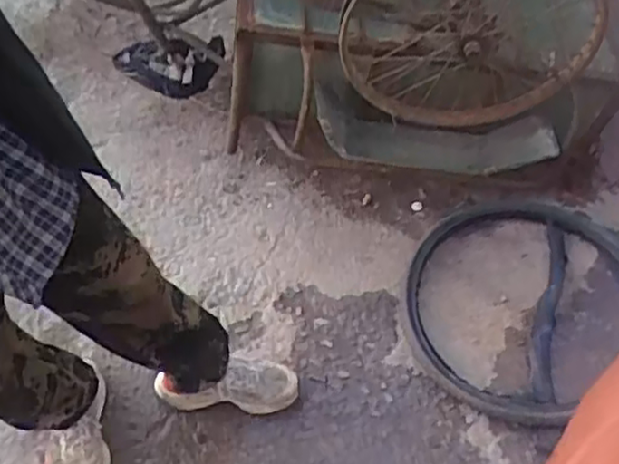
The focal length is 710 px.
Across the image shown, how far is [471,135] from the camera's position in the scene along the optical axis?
6.229 feet

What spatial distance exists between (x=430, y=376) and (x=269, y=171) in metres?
0.751

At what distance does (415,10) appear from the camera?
162.1cm

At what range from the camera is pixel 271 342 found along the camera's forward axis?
159.8 cm

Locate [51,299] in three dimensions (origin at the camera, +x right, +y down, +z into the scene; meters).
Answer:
(-0.391, 0.102, 1.098)

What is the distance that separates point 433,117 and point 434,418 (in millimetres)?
759

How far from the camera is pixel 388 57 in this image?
1.671 m

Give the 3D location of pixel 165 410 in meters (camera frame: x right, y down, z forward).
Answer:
(-0.307, 0.382, 1.535)

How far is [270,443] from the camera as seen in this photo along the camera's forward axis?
1.458m

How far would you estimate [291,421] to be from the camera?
1490mm

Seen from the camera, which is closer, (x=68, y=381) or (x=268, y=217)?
(x=68, y=381)

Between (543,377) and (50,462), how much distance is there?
1.026 m

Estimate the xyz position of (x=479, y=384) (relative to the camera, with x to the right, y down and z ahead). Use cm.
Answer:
(37.1, 33.3, 152.9)

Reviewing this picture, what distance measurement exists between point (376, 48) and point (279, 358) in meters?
0.748

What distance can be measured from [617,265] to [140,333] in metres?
1.174

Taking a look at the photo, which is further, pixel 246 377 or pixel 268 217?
pixel 268 217

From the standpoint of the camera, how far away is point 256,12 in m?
1.757

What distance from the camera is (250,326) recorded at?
161.0 centimetres

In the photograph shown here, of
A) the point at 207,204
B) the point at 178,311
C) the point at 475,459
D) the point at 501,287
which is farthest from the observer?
the point at 207,204

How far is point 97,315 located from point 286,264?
65.7 cm

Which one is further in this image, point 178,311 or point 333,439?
point 333,439

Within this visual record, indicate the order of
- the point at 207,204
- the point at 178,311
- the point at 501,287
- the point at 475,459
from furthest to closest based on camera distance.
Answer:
1. the point at 207,204
2. the point at 501,287
3. the point at 475,459
4. the point at 178,311

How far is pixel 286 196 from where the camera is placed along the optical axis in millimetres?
1898
